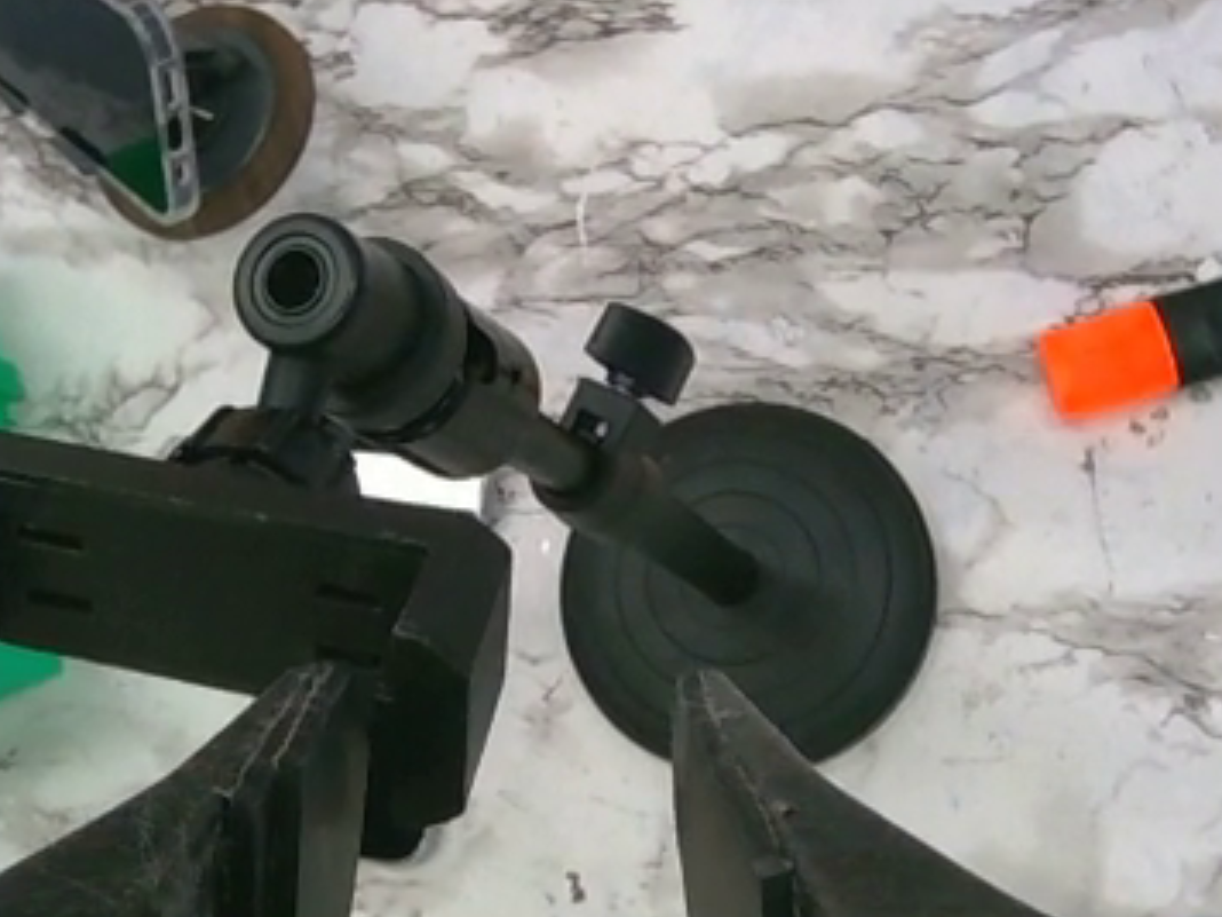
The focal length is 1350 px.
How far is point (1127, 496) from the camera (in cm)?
38.1
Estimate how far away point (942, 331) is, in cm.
40.8
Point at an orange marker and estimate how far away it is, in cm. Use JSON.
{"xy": [1137, 352], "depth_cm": 37.3}
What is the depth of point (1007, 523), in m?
0.39
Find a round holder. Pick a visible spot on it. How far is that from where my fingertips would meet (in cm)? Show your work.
Where the fingertips would meet: pixel (510, 709), depth ≈ 14.9 cm
Round holder: pixel (252, 77), depth ≈ 49.6 cm
Ahead = object depth - fingertip depth = 49.6 - 14.9 = 34.7 cm
Right of the fingertips ≈ -10.9 cm
Down from the fingertips ≈ -18.7 cm
Total distance = √(ahead² + right² + down²) = √(34.7² + (-10.9)² + (-18.7)²) = 40.9 cm
